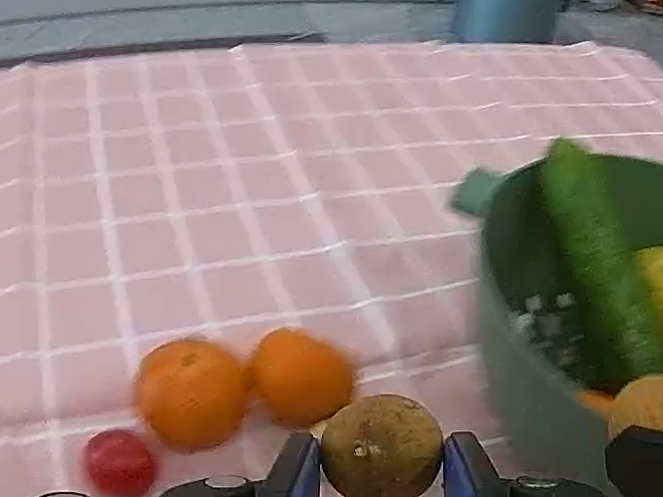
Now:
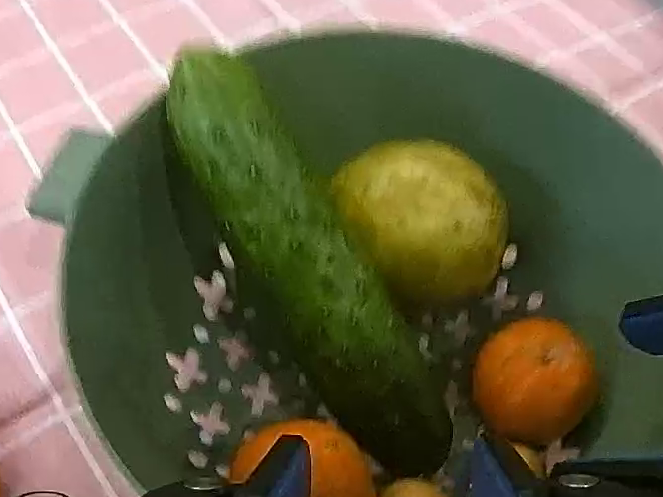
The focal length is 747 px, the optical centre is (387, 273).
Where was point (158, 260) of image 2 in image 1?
[497, 282]
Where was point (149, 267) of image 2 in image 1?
[493, 283]
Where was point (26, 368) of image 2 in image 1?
[370, 339]
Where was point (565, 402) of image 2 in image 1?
out of view
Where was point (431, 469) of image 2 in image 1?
out of view
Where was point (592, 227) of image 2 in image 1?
out of view
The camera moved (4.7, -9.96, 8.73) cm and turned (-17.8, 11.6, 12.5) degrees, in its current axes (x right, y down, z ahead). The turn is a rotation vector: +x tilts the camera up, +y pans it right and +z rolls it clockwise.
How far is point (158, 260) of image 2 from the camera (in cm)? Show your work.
In image 1: (497, 282)
Lens distortion: too large to triangulate
Depth by eye ~ 24.1 cm
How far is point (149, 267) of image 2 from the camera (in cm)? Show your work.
In image 1: (493, 283)
Lens distortion: too large to triangulate
Depth by eye ~ 23.5 cm
